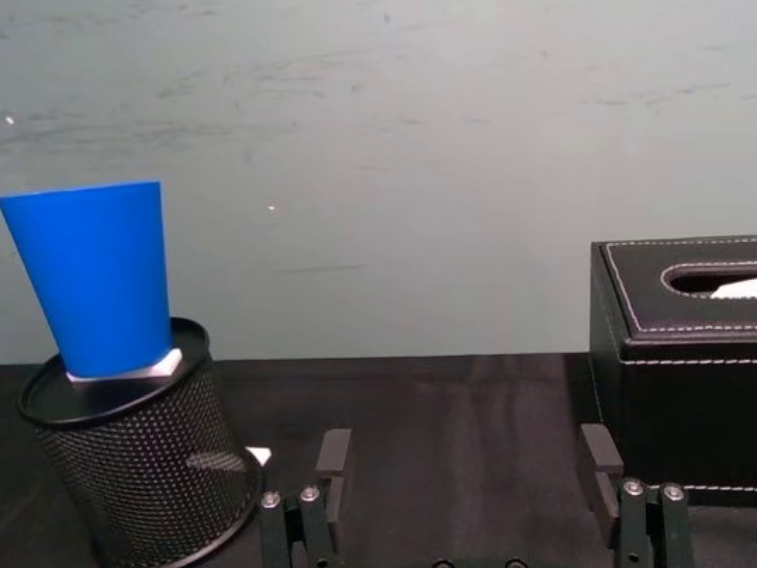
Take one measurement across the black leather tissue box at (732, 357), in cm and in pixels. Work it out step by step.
True span ≈ 15.2 cm
Opposite edges: (732, 236), (732, 504)
Span in pixels = 504 - 236 = 268 px
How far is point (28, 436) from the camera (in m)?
0.38
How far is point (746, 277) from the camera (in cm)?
30.7
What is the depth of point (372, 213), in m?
0.70
